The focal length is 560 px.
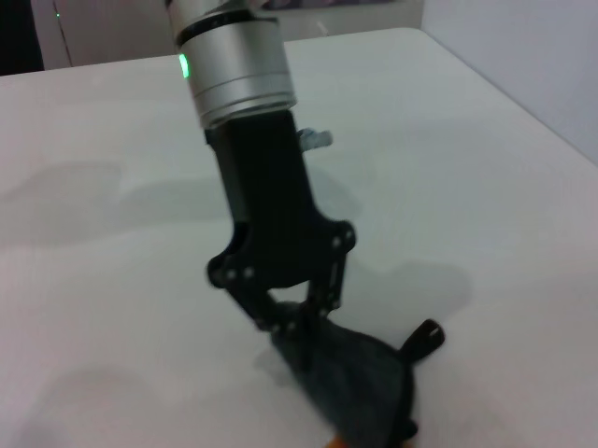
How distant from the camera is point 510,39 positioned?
643mm

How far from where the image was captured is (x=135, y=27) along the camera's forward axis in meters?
1.546

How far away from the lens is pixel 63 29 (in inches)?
59.18

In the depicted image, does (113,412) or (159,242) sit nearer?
(113,412)

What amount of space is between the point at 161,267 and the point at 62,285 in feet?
0.235

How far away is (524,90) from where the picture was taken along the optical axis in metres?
0.637

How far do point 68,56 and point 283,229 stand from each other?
4.869 ft

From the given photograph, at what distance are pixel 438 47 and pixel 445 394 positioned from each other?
1.782 feet

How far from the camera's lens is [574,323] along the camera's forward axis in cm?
41.1

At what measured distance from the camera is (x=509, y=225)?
49.3 centimetres

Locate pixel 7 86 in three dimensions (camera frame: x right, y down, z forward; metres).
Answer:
(-0.343, -0.161, 0.657)

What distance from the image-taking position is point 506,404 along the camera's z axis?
0.359 m

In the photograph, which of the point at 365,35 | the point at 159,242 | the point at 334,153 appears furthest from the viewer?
the point at 365,35

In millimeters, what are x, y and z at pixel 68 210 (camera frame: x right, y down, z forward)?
(-203, -13, 490)

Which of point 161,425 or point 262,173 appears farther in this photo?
point 161,425

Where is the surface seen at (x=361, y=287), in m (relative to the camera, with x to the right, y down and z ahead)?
(0.042, 0.048, 0.430)

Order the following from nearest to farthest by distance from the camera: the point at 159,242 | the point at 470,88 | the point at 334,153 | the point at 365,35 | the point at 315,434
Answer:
the point at 315,434, the point at 159,242, the point at 334,153, the point at 470,88, the point at 365,35

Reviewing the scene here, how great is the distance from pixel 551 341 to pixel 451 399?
93 mm

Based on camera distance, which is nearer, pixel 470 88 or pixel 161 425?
pixel 161 425

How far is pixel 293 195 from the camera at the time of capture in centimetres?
29.1

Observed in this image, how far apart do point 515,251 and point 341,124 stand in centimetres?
23.7

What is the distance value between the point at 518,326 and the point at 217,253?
0.233 meters

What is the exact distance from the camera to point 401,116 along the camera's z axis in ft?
2.071
